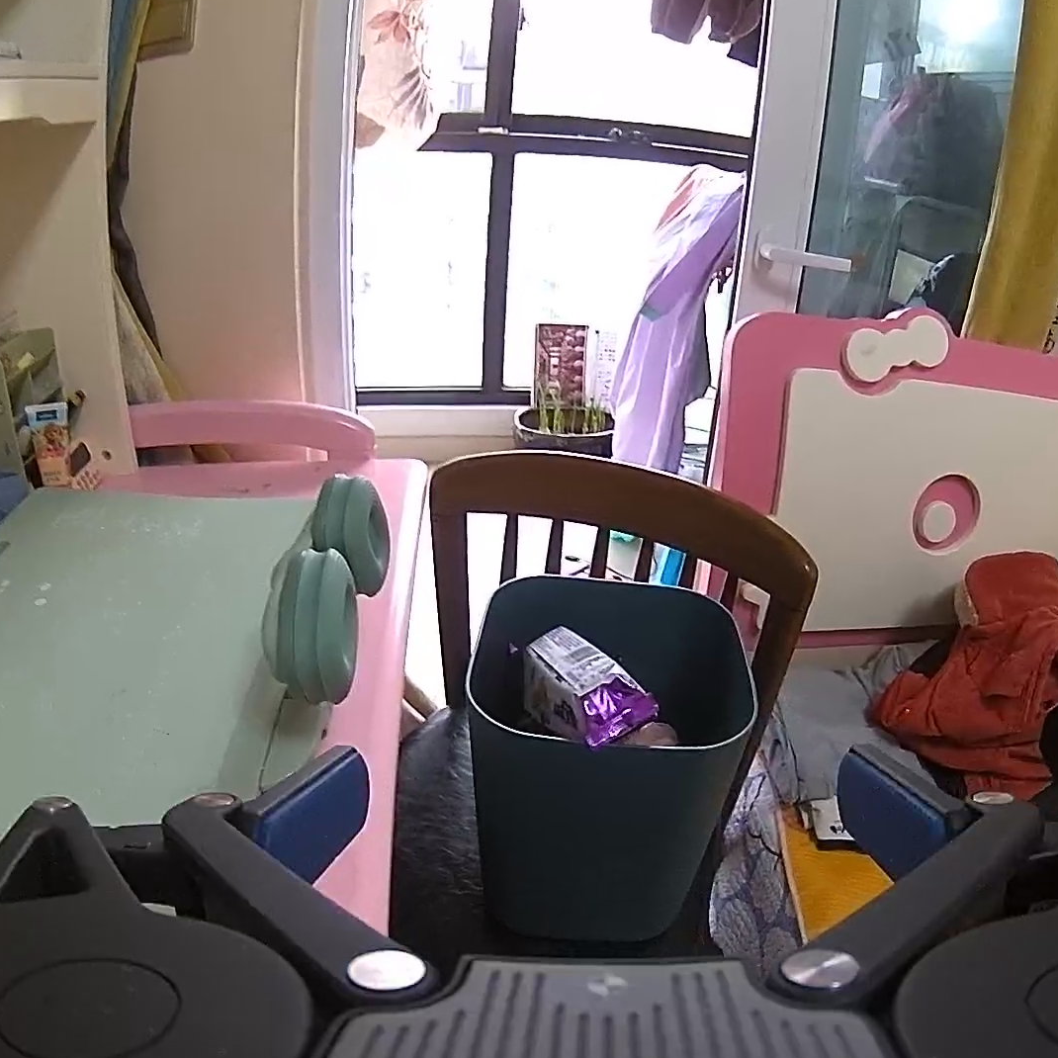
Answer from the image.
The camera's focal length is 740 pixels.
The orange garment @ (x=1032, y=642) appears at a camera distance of 77.0 cm.
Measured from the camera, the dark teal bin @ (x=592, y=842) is 55.3 cm away.
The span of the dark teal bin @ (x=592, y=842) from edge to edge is 19.4 cm.
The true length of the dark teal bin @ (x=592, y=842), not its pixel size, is 33.8 cm.
